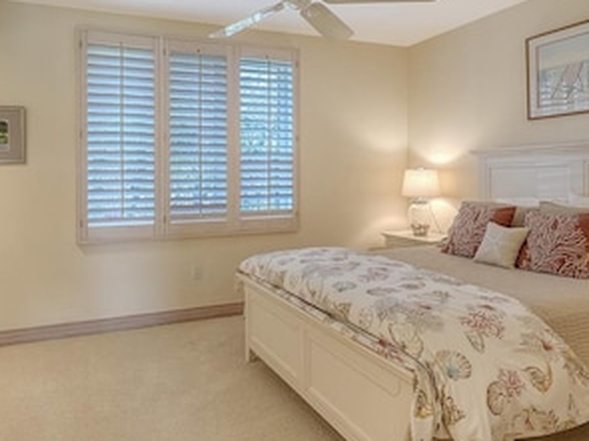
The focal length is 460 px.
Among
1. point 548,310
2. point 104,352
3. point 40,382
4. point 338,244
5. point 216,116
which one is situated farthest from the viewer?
point 338,244

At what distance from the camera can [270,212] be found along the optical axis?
4.27 metres

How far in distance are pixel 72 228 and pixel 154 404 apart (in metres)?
1.66

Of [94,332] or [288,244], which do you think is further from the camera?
[288,244]

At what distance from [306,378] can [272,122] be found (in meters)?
2.48

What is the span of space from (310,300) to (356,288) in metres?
0.27

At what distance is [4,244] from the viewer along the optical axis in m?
3.31

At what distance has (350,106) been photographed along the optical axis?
4.57 meters

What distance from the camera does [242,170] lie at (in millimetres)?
4099

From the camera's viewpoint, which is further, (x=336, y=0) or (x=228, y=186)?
(x=228, y=186)

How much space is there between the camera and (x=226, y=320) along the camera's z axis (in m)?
4.01

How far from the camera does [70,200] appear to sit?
3478mm

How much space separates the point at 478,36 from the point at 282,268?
9.38 ft

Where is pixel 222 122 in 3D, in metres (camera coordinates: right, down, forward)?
(-0.66, -0.87, 3.96)

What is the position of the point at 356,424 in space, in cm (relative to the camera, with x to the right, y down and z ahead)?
(24, 84, 204)

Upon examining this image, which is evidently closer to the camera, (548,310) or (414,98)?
(548,310)

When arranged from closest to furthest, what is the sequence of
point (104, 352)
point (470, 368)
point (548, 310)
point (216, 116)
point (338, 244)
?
point (470, 368) < point (548, 310) < point (104, 352) < point (216, 116) < point (338, 244)

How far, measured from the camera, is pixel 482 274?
2676 millimetres

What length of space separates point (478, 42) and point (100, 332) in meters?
4.00

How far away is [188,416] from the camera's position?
246 cm

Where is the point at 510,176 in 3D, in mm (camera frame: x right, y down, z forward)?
(1667, -367, 3832)

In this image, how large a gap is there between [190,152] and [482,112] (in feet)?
8.35

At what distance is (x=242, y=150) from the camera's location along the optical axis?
4.08m
